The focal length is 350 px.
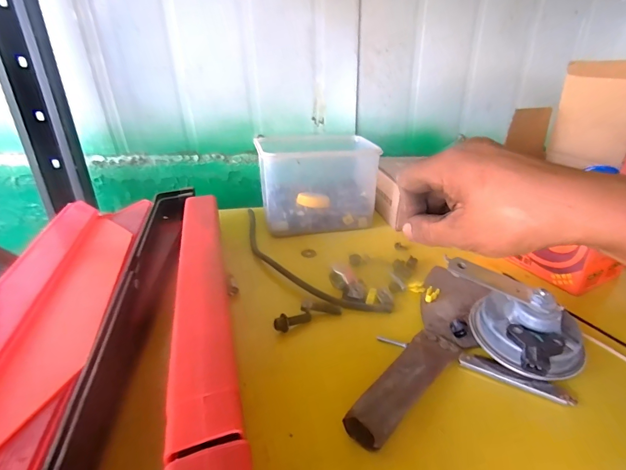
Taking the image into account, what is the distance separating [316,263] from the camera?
0.40 meters

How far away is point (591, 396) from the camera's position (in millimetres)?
227

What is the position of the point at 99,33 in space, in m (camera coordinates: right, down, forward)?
(-0.276, -0.265, 0.500)

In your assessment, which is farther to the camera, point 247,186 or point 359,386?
point 247,186

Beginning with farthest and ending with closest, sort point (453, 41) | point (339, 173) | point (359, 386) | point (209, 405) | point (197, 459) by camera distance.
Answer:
point (453, 41) → point (339, 173) → point (359, 386) → point (209, 405) → point (197, 459)

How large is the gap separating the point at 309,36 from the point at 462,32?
24.4cm

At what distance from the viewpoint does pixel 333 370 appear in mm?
272

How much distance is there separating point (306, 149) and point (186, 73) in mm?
197

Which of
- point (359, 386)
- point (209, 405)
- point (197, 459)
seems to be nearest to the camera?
point (197, 459)

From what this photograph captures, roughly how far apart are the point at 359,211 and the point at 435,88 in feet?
0.89

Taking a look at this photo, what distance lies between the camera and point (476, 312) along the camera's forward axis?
289 millimetres

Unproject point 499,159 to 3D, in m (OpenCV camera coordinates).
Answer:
(0.116, -0.046, 0.205)

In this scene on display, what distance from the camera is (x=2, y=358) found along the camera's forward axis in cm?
22.6

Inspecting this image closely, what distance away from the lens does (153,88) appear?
0.53 m

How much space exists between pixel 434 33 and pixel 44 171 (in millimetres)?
577

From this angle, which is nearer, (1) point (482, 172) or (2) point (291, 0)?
(1) point (482, 172)

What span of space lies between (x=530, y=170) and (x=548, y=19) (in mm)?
533

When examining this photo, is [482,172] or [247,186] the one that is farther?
[247,186]

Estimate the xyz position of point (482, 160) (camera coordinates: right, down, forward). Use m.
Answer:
(0.106, -0.046, 0.207)

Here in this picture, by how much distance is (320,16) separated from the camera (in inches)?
19.82

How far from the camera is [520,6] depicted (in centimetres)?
52.5

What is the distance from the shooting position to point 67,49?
0.50 metres

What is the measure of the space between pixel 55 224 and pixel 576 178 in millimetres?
473
